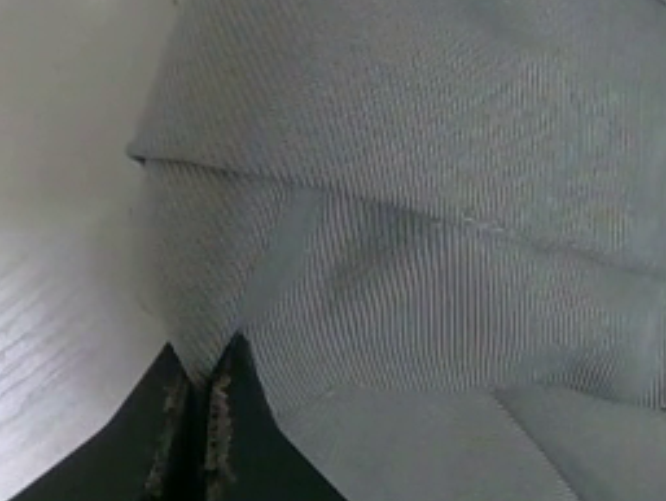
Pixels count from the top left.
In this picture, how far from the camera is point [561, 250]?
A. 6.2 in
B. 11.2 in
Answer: A. 6.2 in
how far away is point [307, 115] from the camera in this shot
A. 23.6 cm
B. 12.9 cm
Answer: B. 12.9 cm
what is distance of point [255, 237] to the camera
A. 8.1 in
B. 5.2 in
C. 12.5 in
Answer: B. 5.2 in
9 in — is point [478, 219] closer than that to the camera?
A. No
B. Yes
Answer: B. Yes
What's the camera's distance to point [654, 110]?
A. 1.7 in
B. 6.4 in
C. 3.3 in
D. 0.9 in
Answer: B. 6.4 in
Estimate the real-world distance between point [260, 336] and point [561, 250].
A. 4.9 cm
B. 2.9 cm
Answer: A. 4.9 cm
